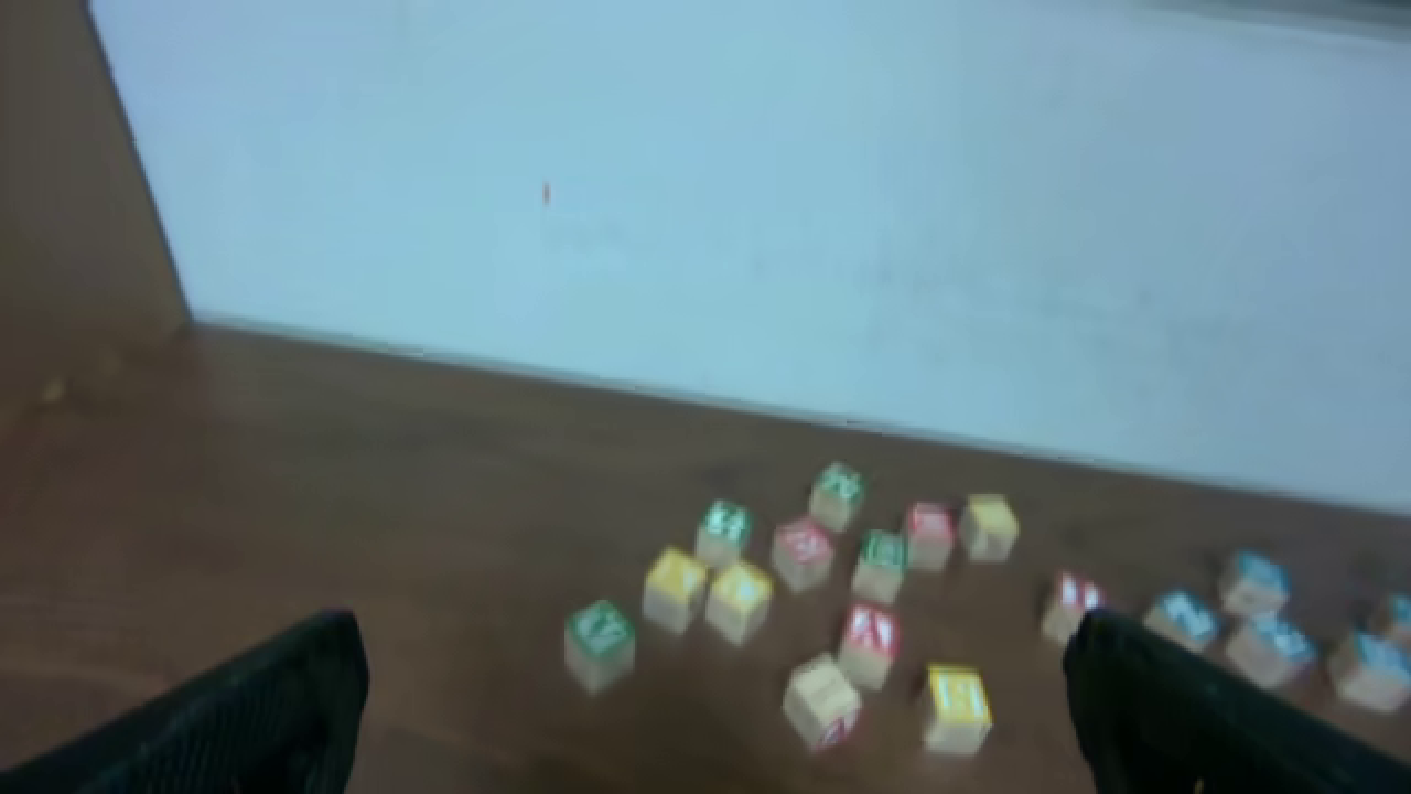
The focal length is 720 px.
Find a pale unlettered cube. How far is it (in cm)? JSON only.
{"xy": [957, 717], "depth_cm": 38.5}
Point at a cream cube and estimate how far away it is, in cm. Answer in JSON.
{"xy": [677, 576], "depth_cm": 44.3}
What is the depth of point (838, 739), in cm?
39.8
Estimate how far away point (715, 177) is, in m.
0.553
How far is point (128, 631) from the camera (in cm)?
40.1
